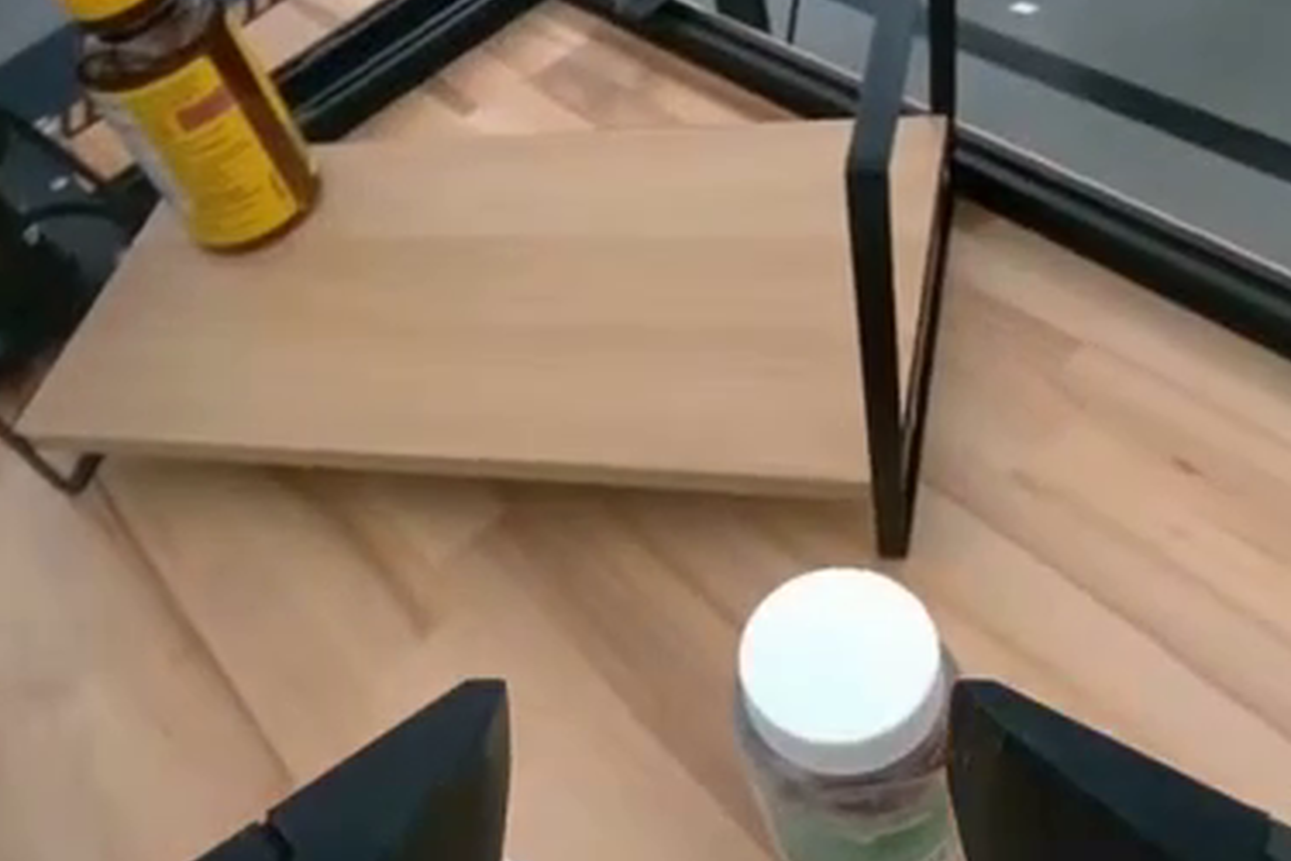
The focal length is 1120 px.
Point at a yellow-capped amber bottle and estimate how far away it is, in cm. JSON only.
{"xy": [173, 74], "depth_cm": 47.4}
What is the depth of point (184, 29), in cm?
47.4
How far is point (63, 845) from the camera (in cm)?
43.7
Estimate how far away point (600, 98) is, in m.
0.630
